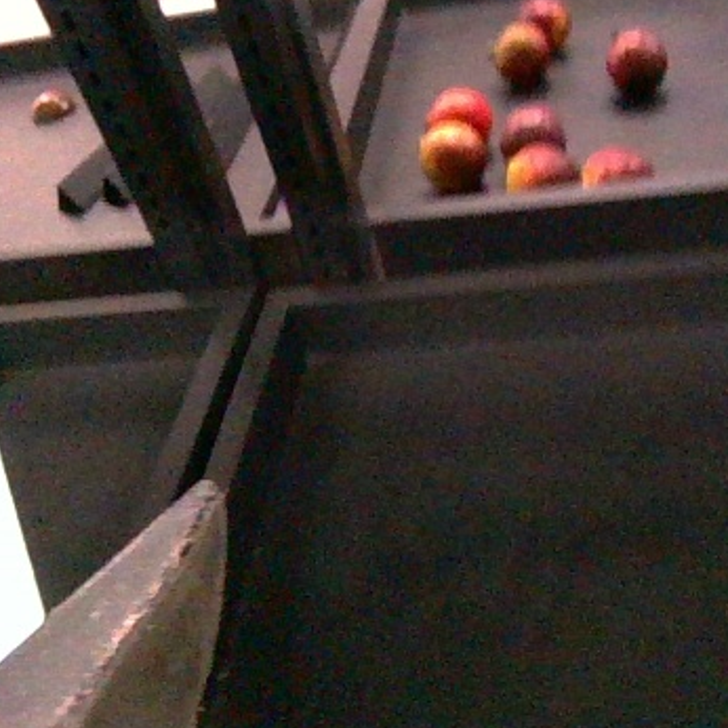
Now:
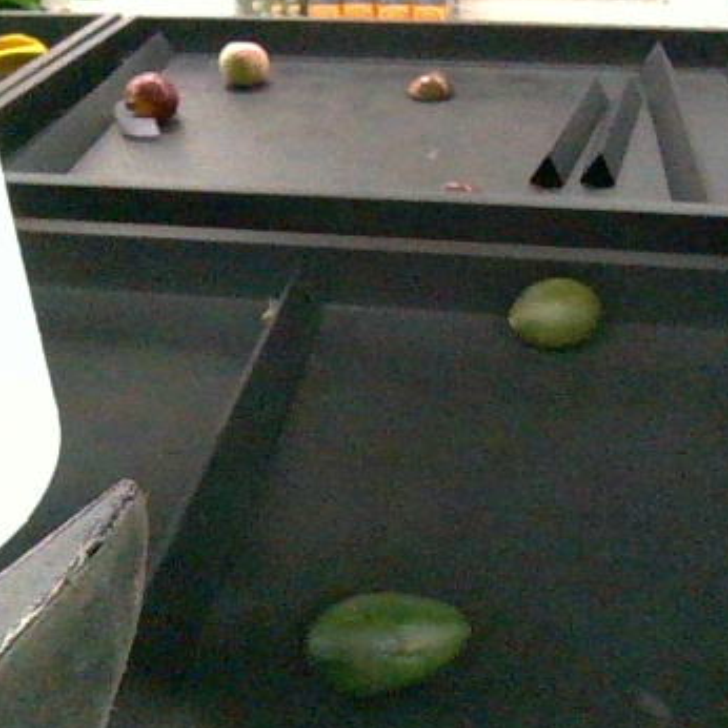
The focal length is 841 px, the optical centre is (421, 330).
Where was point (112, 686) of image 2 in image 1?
on the gripper
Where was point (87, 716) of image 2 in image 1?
on the gripper
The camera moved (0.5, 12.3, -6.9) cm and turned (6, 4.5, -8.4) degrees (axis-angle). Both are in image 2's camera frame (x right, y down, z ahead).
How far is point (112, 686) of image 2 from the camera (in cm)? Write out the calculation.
Same point in image 1: it moves with the camera, so can't triangulate
Depth by eye ≈ 9.0 cm
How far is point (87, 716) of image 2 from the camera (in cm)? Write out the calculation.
Same point in image 1: it moves with the camera, so can't triangulate
Depth by eye ≈ 8.5 cm
